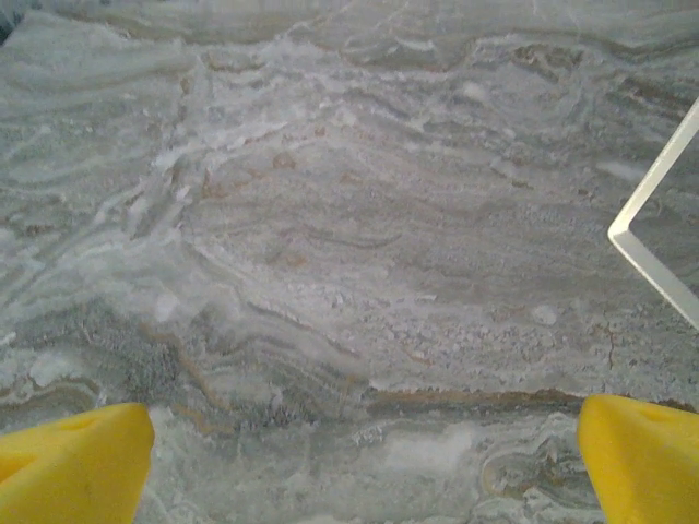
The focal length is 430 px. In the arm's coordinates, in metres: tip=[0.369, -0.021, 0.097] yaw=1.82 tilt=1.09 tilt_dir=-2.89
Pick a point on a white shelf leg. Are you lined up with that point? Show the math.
White shelf leg: at (624, 227)
Spot straight below the gripper: (365, 488)
Offset right in the image ~ 0.134 m
Offset up in the image ~ 0.117 m
Image right, in the arm's axes = (cos(yaw), sin(yaw)) = (cos(1.82), sin(1.82)) = (-0.247, 0.969)
Image up, in the arm's axes = (-sin(yaw), cos(yaw)) = (-0.969, -0.247)
Move = offset right * image right + offset up * image up = 0.134 * (-0.247, 0.969) + 0.117 * (-0.969, -0.247) = (-0.146, 0.101) m
Target = tip + move = (0.369, -0.021) + (-0.146, 0.101) = (0.223, 0.080) m
Distance to move = sqrt((-0.146)**2 + 0.101**2) = 0.178 m
Lined up (within 0.02 m)? 0.178 >= 0.02, so no
